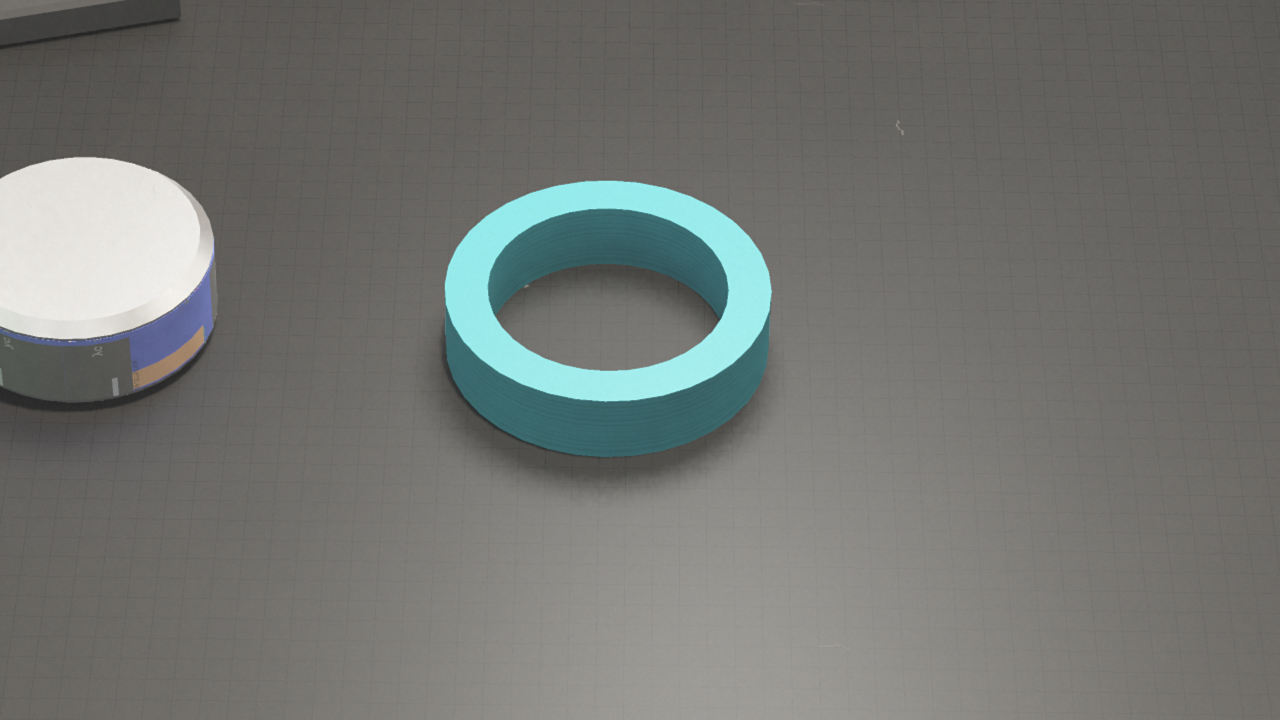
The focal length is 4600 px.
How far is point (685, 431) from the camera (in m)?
1.43
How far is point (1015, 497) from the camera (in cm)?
141.7
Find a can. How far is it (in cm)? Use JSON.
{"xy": [100, 279], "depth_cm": 143.0}
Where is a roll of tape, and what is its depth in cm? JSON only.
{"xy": [596, 397], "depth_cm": 141.1}
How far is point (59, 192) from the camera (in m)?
1.46
